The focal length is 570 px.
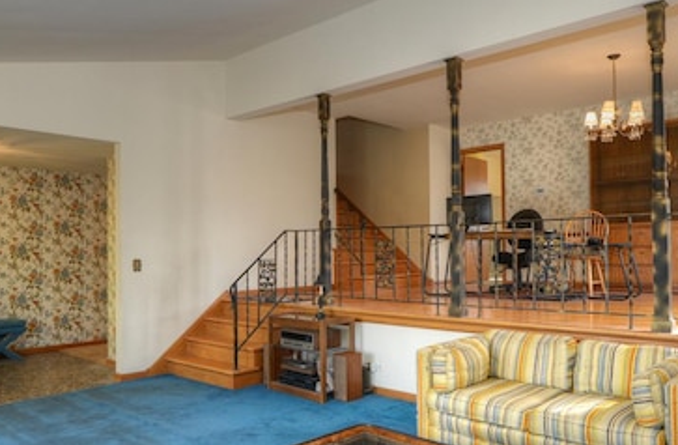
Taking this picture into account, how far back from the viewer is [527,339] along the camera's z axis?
154 inches

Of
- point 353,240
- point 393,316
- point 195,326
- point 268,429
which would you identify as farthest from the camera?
point 353,240

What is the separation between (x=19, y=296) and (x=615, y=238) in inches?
319

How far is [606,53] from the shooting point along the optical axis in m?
5.85

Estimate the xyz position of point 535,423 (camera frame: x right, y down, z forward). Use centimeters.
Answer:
(114, 116, 322)

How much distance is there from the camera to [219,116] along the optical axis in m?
7.35

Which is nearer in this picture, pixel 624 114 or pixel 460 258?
pixel 460 258

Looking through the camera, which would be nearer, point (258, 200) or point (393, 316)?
point (393, 316)

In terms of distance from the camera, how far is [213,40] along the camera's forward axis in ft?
20.2

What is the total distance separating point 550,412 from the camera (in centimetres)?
319

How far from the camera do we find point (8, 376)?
21.4 ft

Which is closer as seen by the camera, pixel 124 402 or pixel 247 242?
pixel 124 402

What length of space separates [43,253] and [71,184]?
3.43ft

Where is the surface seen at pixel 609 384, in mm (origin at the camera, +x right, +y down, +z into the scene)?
(1685, 1005, 3455)

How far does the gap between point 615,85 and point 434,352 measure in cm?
500

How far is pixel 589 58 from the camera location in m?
6.04

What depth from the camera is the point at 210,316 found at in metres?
7.09

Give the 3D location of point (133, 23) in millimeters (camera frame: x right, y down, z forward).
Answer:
(-1740, -1687, 5024)

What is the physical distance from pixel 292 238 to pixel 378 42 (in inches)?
131

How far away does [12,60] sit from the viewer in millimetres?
5683

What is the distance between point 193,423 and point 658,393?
3433 millimetres

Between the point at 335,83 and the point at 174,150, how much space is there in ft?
7.41

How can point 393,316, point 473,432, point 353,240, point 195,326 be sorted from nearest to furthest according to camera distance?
point 473,432, point 393,316, point 195,326, point 353,240
